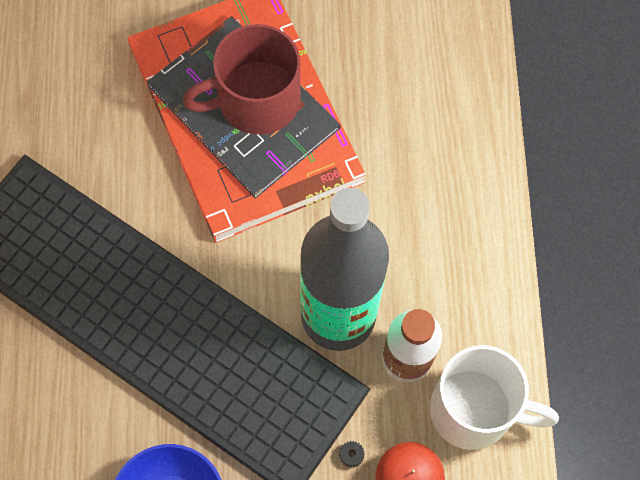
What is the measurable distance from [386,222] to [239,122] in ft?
0.600

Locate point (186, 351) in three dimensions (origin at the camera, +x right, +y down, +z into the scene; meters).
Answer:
(-0.131, 0.109, 1.145)

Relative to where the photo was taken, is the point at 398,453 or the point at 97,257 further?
the point at 97,257

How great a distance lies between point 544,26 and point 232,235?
113.8 cm

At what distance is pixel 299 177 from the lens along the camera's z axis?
1.203 m

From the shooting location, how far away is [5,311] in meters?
1.173

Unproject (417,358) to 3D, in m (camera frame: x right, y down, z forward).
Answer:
(0.089, 0.108, 1.071)

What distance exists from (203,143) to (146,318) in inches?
7.62

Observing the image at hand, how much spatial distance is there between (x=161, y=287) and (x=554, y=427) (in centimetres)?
94.6

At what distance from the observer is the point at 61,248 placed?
1178mm

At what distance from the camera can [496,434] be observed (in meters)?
1.065

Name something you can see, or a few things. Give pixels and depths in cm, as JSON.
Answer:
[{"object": "keyboard", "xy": [169, 329], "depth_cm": 115.5}, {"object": "mug", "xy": [253, 75], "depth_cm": 122.5}]

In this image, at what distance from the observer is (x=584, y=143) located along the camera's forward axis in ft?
6.792

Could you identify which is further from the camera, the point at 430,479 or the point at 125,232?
the point at 125,232

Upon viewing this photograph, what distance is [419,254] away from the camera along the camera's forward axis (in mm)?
1200

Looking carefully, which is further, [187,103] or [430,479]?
[187,103]

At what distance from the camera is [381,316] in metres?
1.177

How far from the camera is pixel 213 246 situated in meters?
1.199
